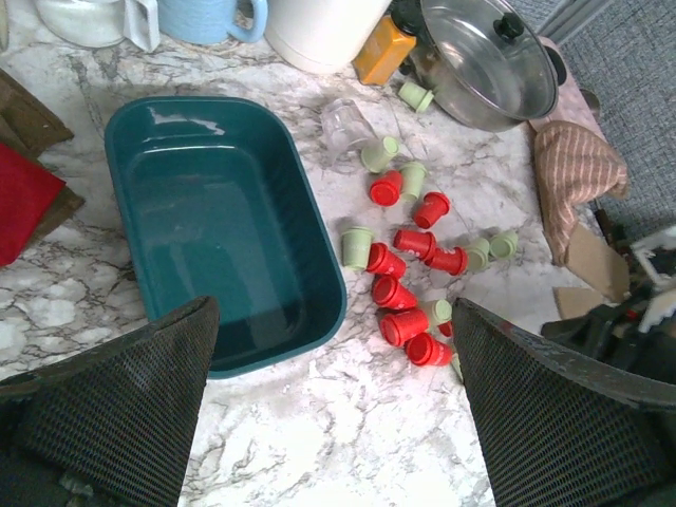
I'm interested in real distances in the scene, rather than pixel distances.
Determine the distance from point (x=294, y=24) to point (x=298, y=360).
approx. 0.378 meters
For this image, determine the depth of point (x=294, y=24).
approx. 0.477 meters
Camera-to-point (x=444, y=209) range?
approx. 0.522 meters
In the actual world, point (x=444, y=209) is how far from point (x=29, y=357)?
approx. 0.444 meters
